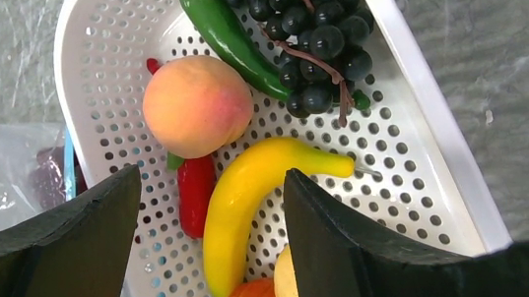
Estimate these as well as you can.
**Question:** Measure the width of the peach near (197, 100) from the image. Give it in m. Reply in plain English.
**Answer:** In reality, the peach near (197, 100) is 0.071 meters wide.

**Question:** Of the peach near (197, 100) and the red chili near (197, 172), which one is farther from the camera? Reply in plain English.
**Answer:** In terms of distance to the camera, between the red chili near (197, 172) and the peach near (197, 100) the larger belongs to the red chili.

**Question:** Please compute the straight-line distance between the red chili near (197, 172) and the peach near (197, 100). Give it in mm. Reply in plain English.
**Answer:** Going straight from the red chili near (197, 172) to the peach near (197, 100) covers 84 millimeters.

